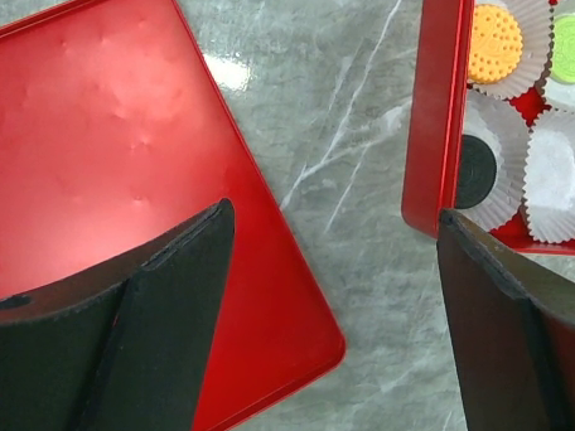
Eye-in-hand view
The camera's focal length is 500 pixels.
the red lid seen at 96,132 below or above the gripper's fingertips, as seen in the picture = above
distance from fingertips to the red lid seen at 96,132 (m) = 0.178
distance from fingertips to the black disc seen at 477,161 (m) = 0.175
